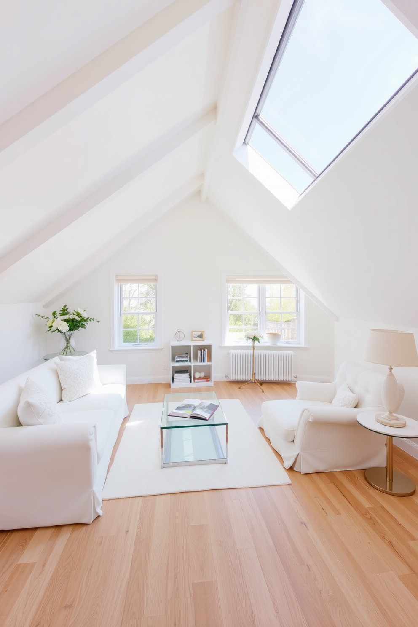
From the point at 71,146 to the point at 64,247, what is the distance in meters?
1.62

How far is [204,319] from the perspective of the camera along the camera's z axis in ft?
18.0

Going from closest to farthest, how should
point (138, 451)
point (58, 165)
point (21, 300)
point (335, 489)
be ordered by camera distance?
point (58, 165) < point (335, 489) < point (138, 451) < point (21, 300)

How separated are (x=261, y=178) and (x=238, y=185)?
0.67 meters

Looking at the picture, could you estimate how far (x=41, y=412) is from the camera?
2.28 meters

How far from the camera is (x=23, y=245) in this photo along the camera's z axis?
2631 millimetres

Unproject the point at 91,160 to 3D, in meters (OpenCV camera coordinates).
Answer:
(-0.87, -1.13, 2.29)

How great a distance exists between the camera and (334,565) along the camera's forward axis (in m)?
1.77

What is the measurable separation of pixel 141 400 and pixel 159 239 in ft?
8.69

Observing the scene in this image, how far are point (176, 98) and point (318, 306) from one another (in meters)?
3.92

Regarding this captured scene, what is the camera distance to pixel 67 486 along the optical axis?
206 centimetres

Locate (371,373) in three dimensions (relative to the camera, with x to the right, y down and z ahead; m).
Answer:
(1.56, 0.57, 2.99)

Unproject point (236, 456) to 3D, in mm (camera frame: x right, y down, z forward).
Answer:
(258, 1356, 2951)

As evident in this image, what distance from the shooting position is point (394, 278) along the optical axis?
98.8 inches

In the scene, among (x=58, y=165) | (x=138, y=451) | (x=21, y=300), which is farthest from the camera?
(x=21, y=300)

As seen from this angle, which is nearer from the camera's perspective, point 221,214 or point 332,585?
point 332,585

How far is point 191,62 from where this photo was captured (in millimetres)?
2115

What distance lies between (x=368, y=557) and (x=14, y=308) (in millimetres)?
4220

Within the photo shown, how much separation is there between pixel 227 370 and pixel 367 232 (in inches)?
146

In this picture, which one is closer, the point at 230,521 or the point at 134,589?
the point at 134,589

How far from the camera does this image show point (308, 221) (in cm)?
292

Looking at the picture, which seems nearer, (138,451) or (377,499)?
(377,499)

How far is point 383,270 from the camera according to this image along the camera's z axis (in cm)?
254
